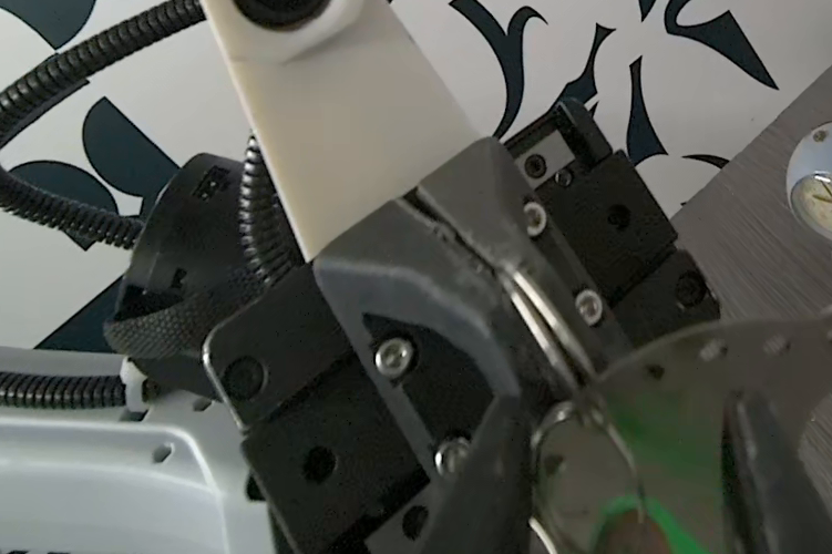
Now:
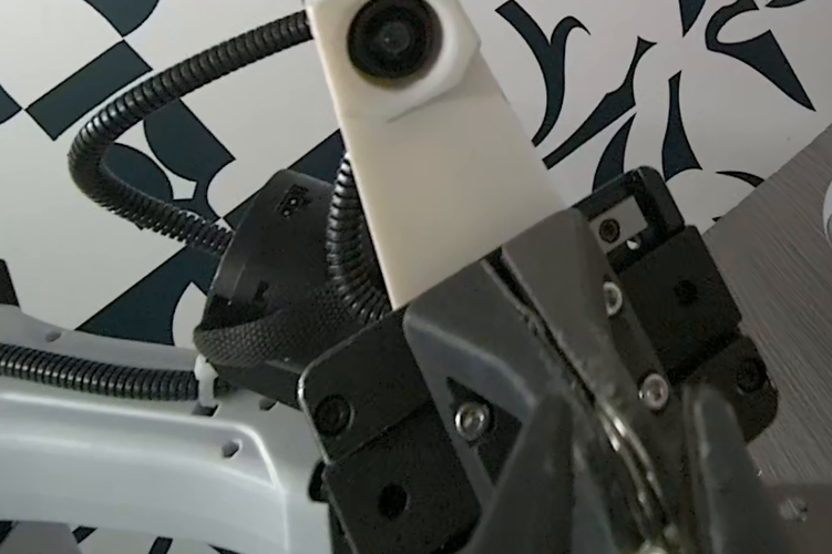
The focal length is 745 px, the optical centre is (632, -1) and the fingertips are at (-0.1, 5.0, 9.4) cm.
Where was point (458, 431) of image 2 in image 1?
[380, 372]
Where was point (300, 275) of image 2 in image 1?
[221, 259]
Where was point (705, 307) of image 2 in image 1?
[640, 233]
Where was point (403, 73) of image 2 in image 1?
[296, 15]
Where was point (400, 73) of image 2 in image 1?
[292, 16]
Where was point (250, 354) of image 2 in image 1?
[166, 342]
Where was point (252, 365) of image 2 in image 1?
[168, 354]
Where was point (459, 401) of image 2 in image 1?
[378, 339]
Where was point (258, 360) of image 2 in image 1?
[174, 349]
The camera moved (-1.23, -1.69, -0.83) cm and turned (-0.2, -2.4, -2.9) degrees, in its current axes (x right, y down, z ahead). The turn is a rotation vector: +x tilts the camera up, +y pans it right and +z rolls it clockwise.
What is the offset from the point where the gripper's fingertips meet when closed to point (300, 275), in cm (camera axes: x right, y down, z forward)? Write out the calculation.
Match in image 1: (221, 259)
Lens distortion: small
Corrected for the turn = (221, 259) rotated by (0.2, 2.4, 2.9) degrees = (249, 231)
Shift in x = 249 - 300 = -51 px
Pixels from centre = 249 - 632 = -383 px
Depth = (focal length · move right - pixels from centre · move ahead) / shift = (745 · (-1.23) - (-383) · (-0.83)) / (-51) = (-916.35 - 317.89) / (-51) = -1234.24 / (-51) = 24.2 cm
Right of the camera ≈ -10.7 cm
Down from the camera ≈ 8.3 cm
Offset = (right, down, depth) - fingertips = (-10.7, 8.3, 24.2) - (-0.1, 5.0, 9.4) = (-10.6, 3.3, 14.8) cm
Would the fingertips close on that exact spot? no
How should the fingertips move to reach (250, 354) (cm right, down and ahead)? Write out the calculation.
Match in image 1: (166, 342)
Lens distortion: small
Corrected for the turn = (166, 342) rotated by (0.2, 2.4, 2.9) degrees = (193, 308)
Shift in x = 193 - 250 = -57 px
Pixels from centre = 193 - 632 = -439 px
Depth = (focal length · move right - pixels from centre · move ahead) / shift = (745 · (-1.23) - (-439) · (-0.83)) / (-57) = (-916.35 - 364.37) / (-57) = -1280.72 / (-57) = 22.5 cm
Right of the camera ≈ -11.5 cm
Down from the camera ≈ 10.0 cm
Offset = (right, down, depth) - fingertips = (-11.5, 10.0, 22.5) - (-0.1, 5.0, 9.4) = (-11.4, 5.0, 13.1) cm
Would the fingertips close on that exact spot? no
